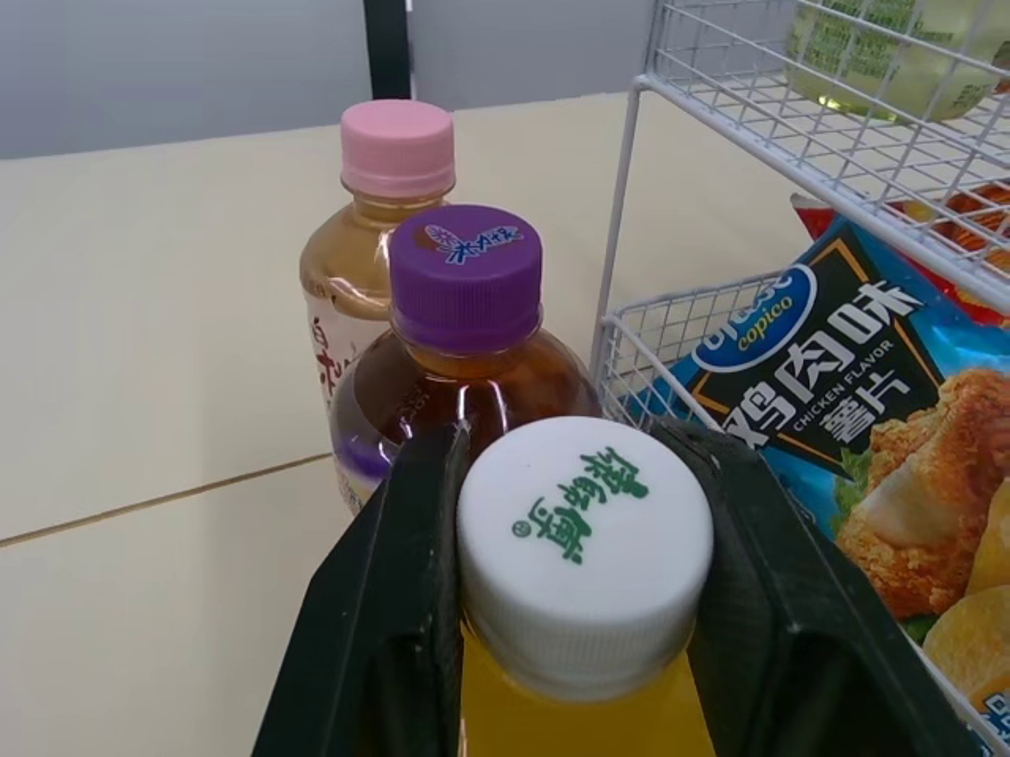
The distance separating the white cap at <587, 521> and the purple cap at <464, 261> is roughly 2.1 inches.
Out of the white cap at <587, 521> and the pink cap at <395, 141>, the one further from the camera is the pink cap.
The pink cap at <395, 141> has a width of 1.1 inches.
The width across the purple cap at <464, 261> works out to 1.0 inches.
